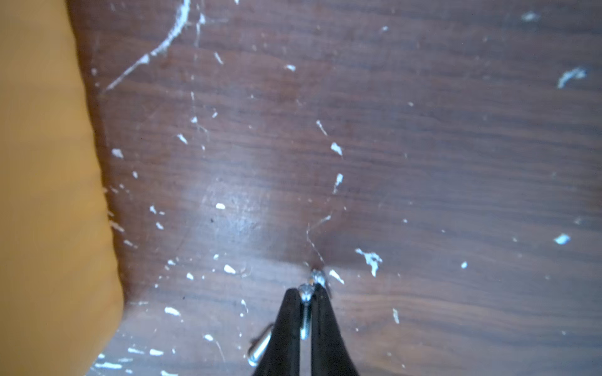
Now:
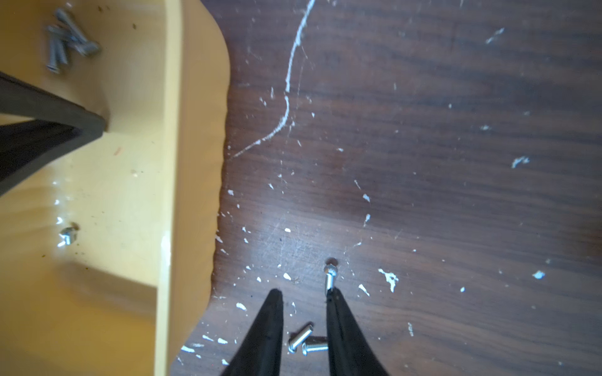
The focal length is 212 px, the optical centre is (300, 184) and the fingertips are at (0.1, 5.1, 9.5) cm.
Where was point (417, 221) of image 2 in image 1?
[411, 179]
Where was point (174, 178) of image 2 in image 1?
out of view
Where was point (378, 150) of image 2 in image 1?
[354, 66]
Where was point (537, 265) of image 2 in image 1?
[563, 227]
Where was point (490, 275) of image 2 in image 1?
[501, 245]
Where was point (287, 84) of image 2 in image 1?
out of view
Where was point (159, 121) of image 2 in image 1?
out of view
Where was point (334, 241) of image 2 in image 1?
[292, 216]
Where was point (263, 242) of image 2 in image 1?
[187, 226]
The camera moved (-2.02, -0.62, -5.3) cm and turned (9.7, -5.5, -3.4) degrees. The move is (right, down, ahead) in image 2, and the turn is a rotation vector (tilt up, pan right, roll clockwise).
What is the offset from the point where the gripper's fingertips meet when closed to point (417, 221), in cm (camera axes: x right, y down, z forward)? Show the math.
In image 1: (411, 179)
Lens distortion: small
With the camera's turn undone = (411, 179) rotated by (-9.7, 5.5, 3.4) degrees = (439, 224)
Shift in x = 439 - 417 = 22 px
Pixels from centre = 439 - 300 = 139 px
Depth = (focal length * move right - pixels from centre * move ahead) / shift = (212 * (-2.02) - 139 * (-5.3)) / 22 = (-428.24 - (-736.7)) / 22 = 308.46 / 22 = 14.0 cm
Right of the camera: about 7.8 cm
Down from the camera: about 2.2 cm
From the fingertips = (right, down, depth) - fingertips = (7.8, 2.2, 14.0) - (0.1, 5.1, 9.5) = (7.7, -2.9, 4.5) cm
Is that point where the fingertips would close? no
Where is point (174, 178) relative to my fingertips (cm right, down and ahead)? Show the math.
In image 1: out of view, so can't triangulate
Estimated depth: about 8.7 cm
Right of the camera = (x - centre x) * depth / focal length = (174 - 300) * 8.7 / 212 = -5.2 cm
Down from the camera = (y - centre y) * depth / focal length = (178 - 184) * 8.7 / 212 = -0.2 cm
From the fingertips = (right, down, depth) - fingertips = (-5.2, -0.2, 8.7) - (0.1, 5.1, 9.5) = (-5.3, -5.3, -0.8) cm
Is that point where the fingertips would close? no
